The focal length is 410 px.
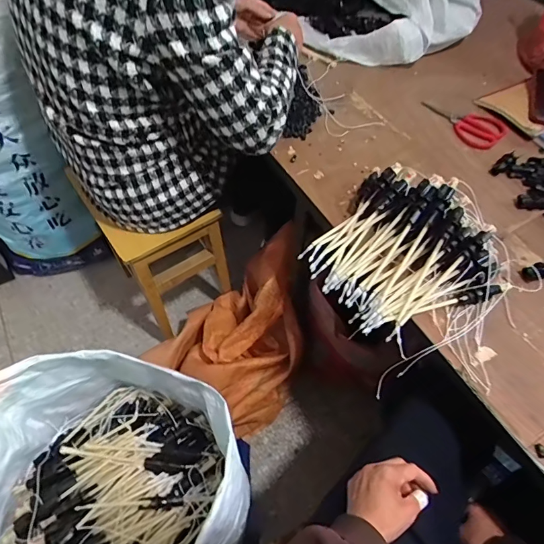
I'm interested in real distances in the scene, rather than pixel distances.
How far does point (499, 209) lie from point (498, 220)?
1.9 cm

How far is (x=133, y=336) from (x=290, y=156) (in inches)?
30.66

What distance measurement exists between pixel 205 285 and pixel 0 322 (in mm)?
630

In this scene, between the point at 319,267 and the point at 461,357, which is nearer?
the point at 461,357

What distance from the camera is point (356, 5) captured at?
96.9cm

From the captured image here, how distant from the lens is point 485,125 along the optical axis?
76.7 centimetres

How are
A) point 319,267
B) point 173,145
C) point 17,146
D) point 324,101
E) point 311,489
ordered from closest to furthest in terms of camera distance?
point 319,267, point 173,145, point 324,101, point 17,146, point 311,489

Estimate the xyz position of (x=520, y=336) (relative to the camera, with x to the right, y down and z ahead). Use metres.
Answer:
(0.335, 0.086, 0.549)

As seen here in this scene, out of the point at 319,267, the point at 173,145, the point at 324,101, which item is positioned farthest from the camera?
the point at 324,101

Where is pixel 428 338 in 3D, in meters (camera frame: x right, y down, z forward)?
(0.204, 0.086, 0.531)

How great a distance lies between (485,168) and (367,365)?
0.434 meters

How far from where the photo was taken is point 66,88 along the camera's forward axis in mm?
592

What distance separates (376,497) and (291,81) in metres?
0.628

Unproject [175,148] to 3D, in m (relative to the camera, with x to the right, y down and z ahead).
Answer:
(-0.176, -0.225, 0.742)

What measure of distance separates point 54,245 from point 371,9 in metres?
1.028

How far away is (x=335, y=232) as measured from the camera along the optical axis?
59.7 cm

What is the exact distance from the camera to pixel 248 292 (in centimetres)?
109.4

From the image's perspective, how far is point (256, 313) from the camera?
34.95 inches

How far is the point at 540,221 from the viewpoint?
0.649 metres

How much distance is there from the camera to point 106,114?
0.625 m

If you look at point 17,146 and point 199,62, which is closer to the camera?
point 199,62

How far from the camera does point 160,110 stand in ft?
2.212

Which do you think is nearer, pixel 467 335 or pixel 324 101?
pixel 467 335
